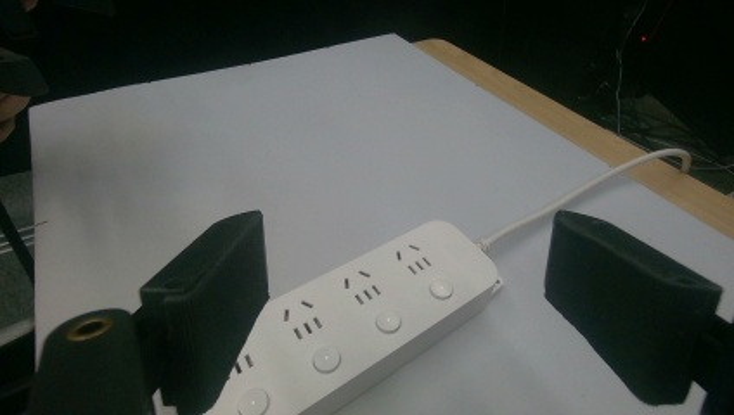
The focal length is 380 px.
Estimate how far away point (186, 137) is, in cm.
39.9
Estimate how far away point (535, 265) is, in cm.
30.0
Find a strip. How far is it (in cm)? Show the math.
Pixel: (362, 312)
Edge pixels: (311, 282), (379, 380)
Apparent size = √((379 - 311)² + (380 - 282)²) = 119 px
Physical size ≈ 7.2 cm
Distance from the camera = focal length × physical size / apparent size = 380 × 7.2 / 119 = 23.0 cm
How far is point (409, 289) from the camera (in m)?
0.24
